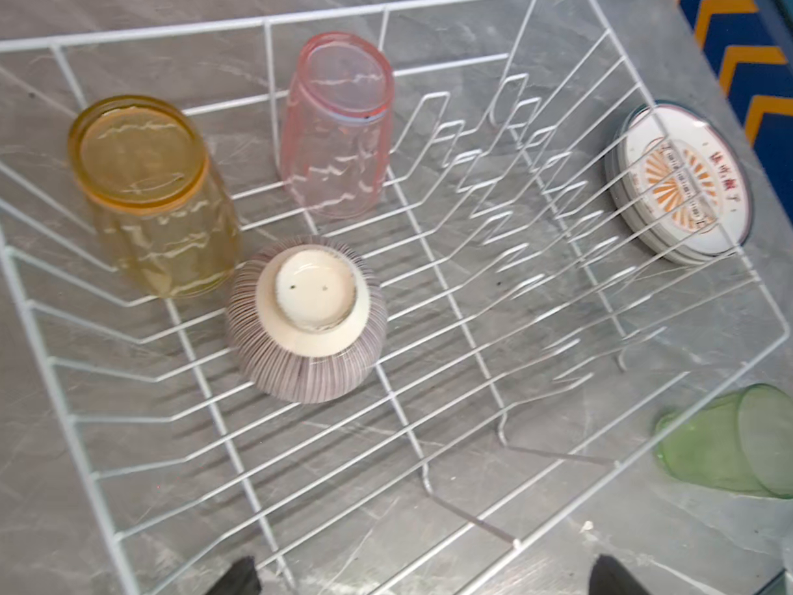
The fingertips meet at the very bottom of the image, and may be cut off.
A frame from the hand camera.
Input: Tell me the horizontal and vertical moves to align the end effector with the pink tumbler at (335, 134).
Output: left by 5.3 cm, up by 6.9 cm
Input: Which way, and how far, should the hand shift sideways to be centered on the bowl at (305, 313)?
Output: left by 6.9 cm
Input: left shift needed to align gripper with the green tumbler at (743, 449)? True or false?
Output: false
Input: How far away along the pointing direction is the pink tumbler at (335, 134) from the gripper fingertips?
Output: 23.9 cm
Input: What's the along-axis gap between the gripper tips and the green tumbler at (743, 449)?
Output: 19.4 cm
Input: Forward distance along the approach axis, fingertips to the bowl at (305, 313)?
Output: 18.0 cm
